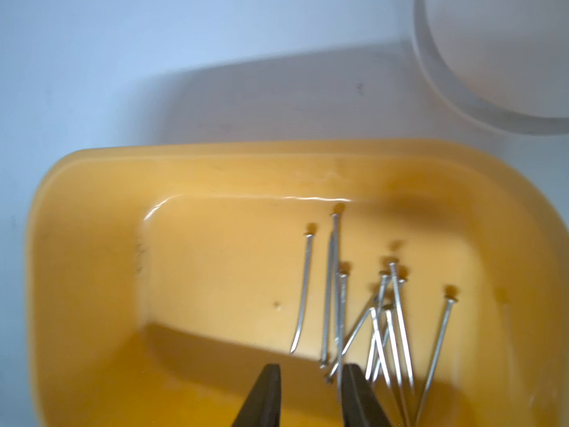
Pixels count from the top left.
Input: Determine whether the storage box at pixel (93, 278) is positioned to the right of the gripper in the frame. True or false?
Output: False
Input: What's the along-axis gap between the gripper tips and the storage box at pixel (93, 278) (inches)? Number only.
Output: 3
